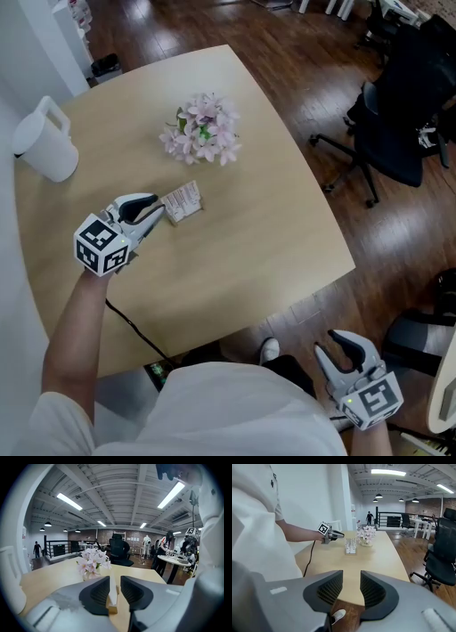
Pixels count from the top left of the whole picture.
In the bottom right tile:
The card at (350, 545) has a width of 8.7 cm.
